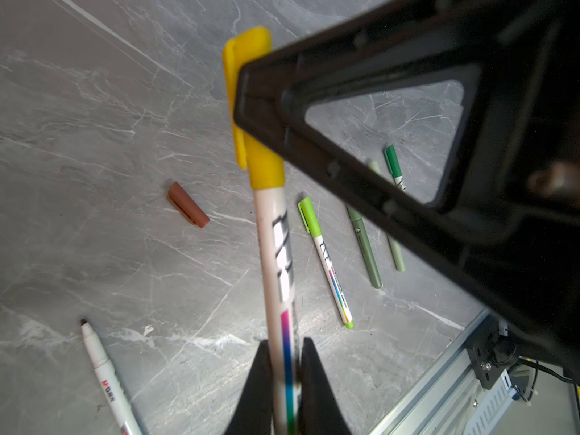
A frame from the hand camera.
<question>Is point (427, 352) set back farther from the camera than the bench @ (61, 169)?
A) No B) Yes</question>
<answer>B</answer>
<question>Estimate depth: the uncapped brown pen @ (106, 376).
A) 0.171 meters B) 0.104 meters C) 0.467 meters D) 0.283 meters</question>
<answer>A</answer>
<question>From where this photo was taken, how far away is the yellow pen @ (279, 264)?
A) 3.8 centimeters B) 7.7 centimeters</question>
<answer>B</answer>
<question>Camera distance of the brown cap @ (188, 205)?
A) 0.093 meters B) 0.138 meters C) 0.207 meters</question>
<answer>C</answer>
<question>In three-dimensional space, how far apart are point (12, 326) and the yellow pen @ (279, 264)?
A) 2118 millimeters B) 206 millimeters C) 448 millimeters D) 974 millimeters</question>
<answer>B</answer>
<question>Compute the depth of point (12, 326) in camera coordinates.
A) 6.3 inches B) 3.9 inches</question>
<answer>A</answer>
